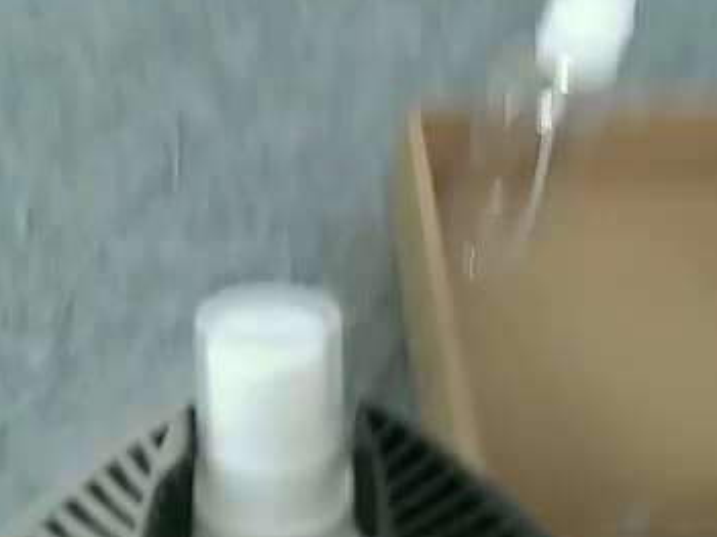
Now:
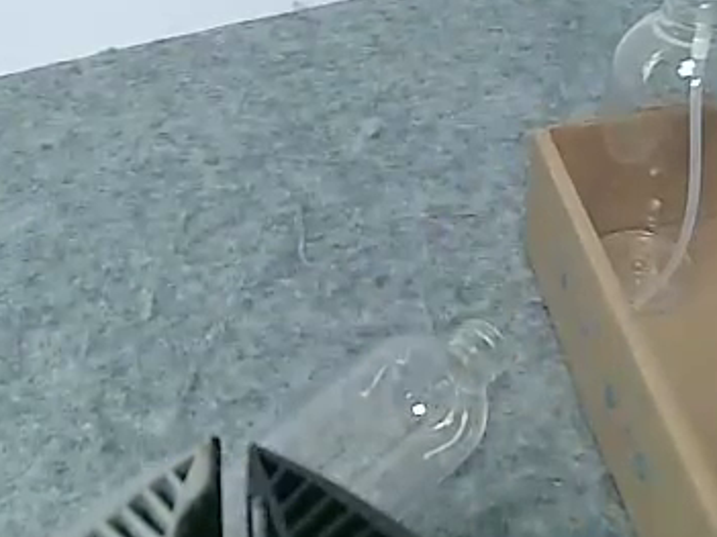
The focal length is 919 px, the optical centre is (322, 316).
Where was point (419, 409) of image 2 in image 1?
hidden
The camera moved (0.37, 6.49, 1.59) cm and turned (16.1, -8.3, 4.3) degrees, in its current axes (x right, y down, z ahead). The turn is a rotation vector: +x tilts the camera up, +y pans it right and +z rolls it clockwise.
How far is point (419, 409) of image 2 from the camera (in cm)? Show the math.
Match in image 1: hidden, so can't triangulate
Estimated depth ≈ 26.4 cm
